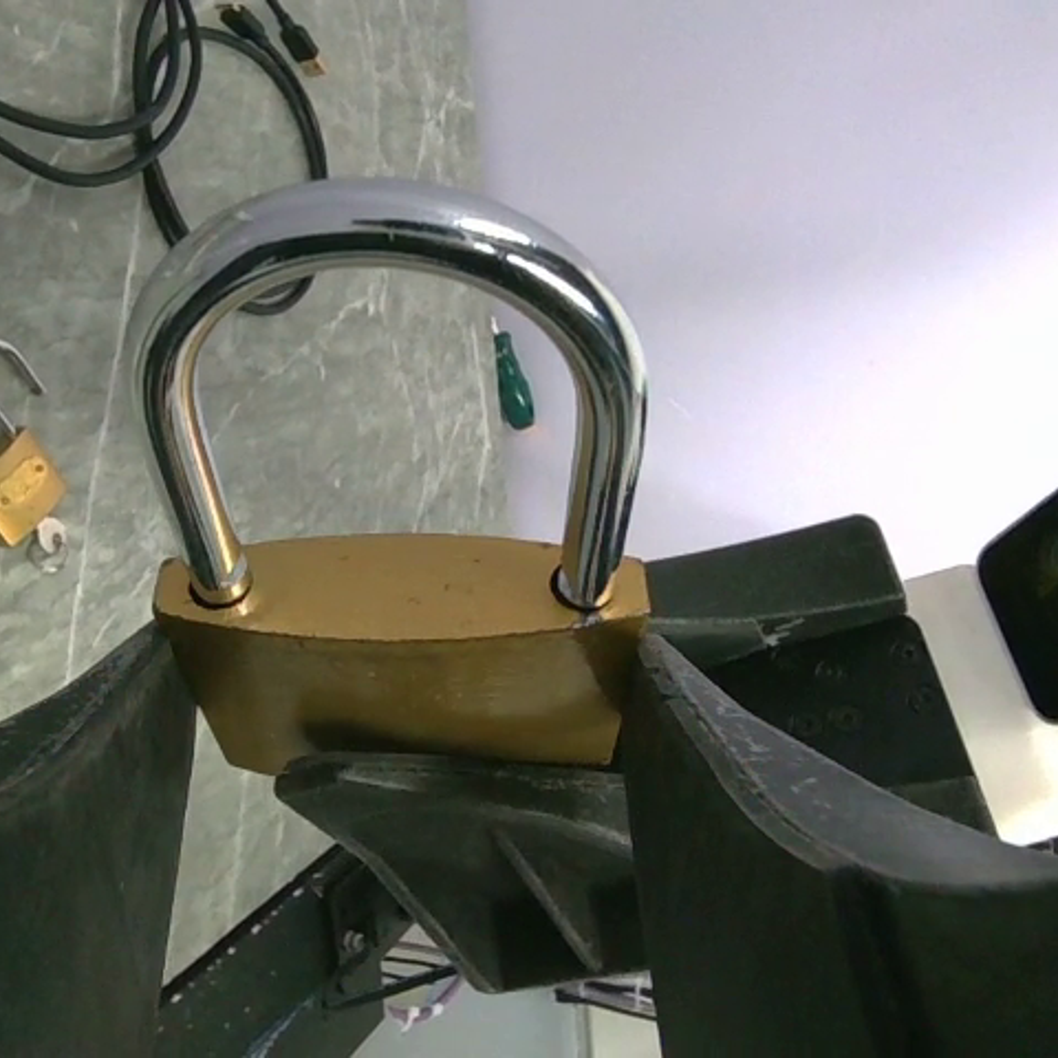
the padlock at (419, 644) width - 5.3 centimetres
